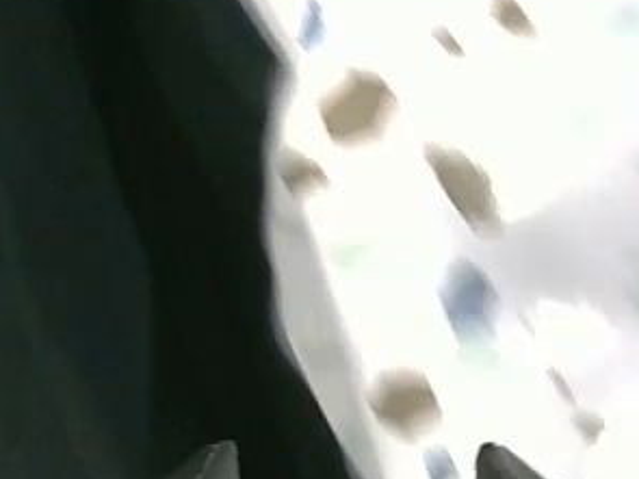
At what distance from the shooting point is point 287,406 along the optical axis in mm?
222

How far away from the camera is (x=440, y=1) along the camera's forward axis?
0.589ft

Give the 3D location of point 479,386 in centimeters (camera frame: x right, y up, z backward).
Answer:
(3.8, -3.4, -19.6)

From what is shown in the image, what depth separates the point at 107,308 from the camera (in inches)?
8.49

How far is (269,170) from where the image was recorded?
0.688 ft

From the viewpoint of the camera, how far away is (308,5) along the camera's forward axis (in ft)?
0.638

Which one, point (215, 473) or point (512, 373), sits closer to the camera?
point (215, 473)

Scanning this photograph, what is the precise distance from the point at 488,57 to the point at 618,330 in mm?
62

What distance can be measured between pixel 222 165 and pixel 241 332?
0.043m

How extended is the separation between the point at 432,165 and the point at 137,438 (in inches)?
4.01

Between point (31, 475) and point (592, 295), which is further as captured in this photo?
point (31, 475)

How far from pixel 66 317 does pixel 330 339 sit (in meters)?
0.066

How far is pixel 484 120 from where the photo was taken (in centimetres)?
18.1

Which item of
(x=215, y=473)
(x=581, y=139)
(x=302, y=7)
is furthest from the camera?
(x=302, y=7)

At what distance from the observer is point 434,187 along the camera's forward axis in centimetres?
19.0

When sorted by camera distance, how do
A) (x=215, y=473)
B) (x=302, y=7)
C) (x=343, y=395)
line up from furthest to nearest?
(x=343, y=395), (x=302, y=7), (x=215, y=473)

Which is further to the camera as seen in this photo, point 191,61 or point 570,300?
point 191,61

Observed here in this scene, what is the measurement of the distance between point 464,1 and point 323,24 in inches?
1.28

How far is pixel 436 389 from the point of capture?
0.202m

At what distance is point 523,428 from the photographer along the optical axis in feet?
0.632

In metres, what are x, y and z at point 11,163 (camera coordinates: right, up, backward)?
(-0.073, 0.017, -0.210)

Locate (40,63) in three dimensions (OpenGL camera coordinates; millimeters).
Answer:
(-64, 40, -207)

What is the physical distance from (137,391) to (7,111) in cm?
7.3
